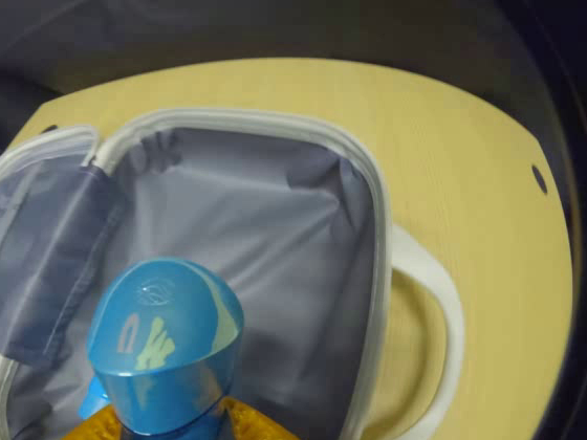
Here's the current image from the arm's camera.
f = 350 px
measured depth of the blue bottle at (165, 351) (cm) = 7
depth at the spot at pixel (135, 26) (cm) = 44
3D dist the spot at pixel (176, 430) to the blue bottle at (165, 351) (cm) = 4
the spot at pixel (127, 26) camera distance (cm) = 43
